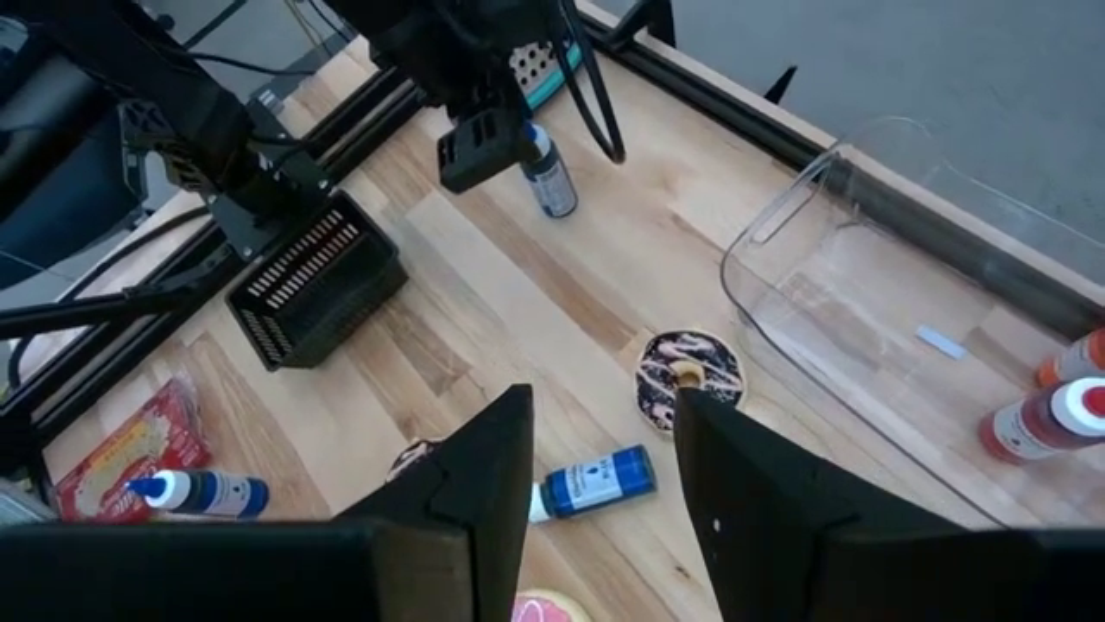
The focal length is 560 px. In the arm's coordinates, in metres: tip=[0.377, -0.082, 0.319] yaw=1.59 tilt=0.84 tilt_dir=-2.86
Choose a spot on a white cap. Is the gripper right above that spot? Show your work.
White cap: at (1079, 398)
Where the gripper would land: (699, 534)
Offset right in the image ≈ 0.198 m
Offset up in the image ≈ 0.054 m
Image right, in the arm's axes = (cos(yaw), sin(yaw)) = (cos(1.59), sin(1.59)) = (-0.019, 1.000)
Image up, in the arm's axes = (-sin(yaw), cos(yaw)) = (-1.000, -0.019)
Move = offset right * image right + offset up * image up = 0.198 * (-0.019, 1.000) + 0.054 * (-1.000, -0.019) = (-0.058, 0.197) m
New position = tip + move = (0.377, -0.082) + (-0.058, 0.197) = (0.319, 0.115) m
Distance to move = sqrt((-0.058)^2 + 0.197^2) = 0.205 m
Lined up (within 0.02 m)? 0.205 >= 0.02, so no
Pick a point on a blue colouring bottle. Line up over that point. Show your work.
Blue colouring bottle: at (558, 180)
Where the gripper would land: (699, 534)
Offset right in the image ≈ -0.088 m
Offset up in the image ≈ 0.287 m
Image right, in the arm's axes = (cos(yaw), sin(yaw)) = (cos(1.59), sin(1.59)) = (-0.019, 1.000)
Image up, in the arm's axes = (-sin(yaw), cos(yaw)) = (-1.000, -0.019)
Move = offset right * image right + offset up * image up = -0.088 * (-0.019, 1.000) + 0.287 * (-1.000, -0.019) = (-0.285, -0.093) m
New position = tip + move = (0.377, -0.082) + (-0.285, -0.093) = (0.092, -0.175) m
Distance to move = sqrt((-0.285)^2 + (-0.093)^2) = 0.300 m
Lined up already (within 0.02 m)? 0.300 >= 0.02, so no
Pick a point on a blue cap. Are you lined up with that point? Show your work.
Blue cap: at (147, 486)
Where the gripper would land: (699, 534)
Offset right in the image ≈ -0.390 m
Offset up in the image ≈ 0.032 m
Image right, in the arm's axes = (cos(yaw), sin(yaw)) = (cos(1.59), sin(1.59)) = (-0.019, 1.000)
Image up, in the arm's axes = (-sin(yaw), cos(yaw)) = (-1.000, -0.019)
Move = offset right * image right + offset up * image up = -0.390 * (-0.019, 1.000) + 0.032 * (-1.000, -0.019) = (-0.025, -0.391) m
New position = tip + move = (0.377, -0.082) + (-0.025, -0.391) = (0.352, -0.473) m
Distance to move = sqrt((-0.025)^2 + (-0.391)^2) = 0.392 m
Lined up (within 0.02 m)? 0.392 >= 0.02, so no
